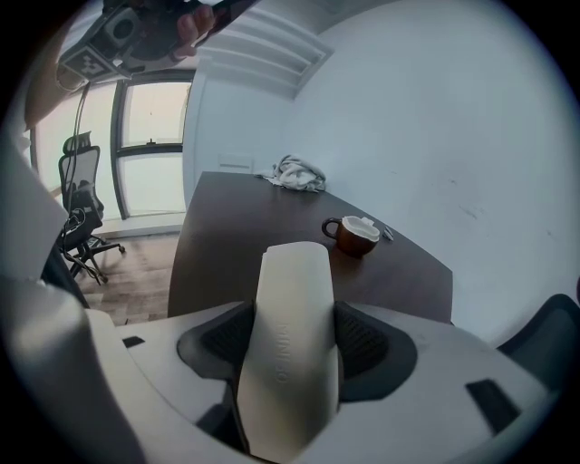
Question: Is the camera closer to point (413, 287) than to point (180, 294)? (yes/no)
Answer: no

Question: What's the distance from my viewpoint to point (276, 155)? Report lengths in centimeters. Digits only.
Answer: 164.2

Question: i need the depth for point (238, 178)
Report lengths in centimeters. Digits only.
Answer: 82.1

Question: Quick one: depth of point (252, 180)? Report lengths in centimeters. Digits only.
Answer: 81.8

